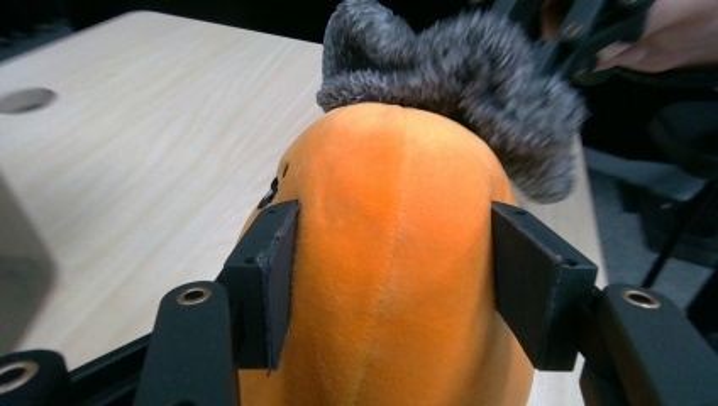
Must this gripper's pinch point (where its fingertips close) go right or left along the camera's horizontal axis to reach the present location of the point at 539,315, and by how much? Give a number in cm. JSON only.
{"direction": "right", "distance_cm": 2.5}

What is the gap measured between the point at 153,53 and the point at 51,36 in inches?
86.78

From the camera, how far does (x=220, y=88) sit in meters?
0.386

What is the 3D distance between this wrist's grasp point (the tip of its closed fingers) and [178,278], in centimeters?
17.0

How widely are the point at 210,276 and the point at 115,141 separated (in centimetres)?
17.6

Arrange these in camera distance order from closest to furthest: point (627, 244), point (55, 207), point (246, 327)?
point (246, 327) → point (55, 207) → point (627, 244)

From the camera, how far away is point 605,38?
14.2cm

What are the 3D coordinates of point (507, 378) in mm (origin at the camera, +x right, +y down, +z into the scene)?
(36, 42, 88)

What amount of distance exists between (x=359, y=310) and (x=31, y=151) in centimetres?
35.0

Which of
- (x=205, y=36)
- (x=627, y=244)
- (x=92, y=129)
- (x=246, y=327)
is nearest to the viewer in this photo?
(x=246, y=327)

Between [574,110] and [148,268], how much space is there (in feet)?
0.784

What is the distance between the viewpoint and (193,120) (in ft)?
1.120

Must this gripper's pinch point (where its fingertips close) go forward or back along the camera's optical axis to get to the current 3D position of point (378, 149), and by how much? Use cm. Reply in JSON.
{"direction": "back", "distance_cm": 2.2}

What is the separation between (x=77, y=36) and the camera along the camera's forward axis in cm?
45.4

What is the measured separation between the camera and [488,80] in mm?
118

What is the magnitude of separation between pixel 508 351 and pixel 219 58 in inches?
17.83

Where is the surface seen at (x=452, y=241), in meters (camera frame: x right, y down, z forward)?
(0.021, 0.009, 0.084)

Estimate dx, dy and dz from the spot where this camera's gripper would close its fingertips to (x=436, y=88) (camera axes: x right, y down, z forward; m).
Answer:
(0.015, -0.039, 0.008)

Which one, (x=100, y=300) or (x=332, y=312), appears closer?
(x=332, y=312)

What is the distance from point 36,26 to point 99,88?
237.1 cm

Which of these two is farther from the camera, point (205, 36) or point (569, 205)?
point (205, 36)

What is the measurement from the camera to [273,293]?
0.230ft

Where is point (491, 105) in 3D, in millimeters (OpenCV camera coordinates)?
(43, -32, 120)

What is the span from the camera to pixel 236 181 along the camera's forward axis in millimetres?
287

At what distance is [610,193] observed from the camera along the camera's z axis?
4.384 feet

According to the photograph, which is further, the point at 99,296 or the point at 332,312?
the point at 99,296

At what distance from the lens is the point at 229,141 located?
323 mm
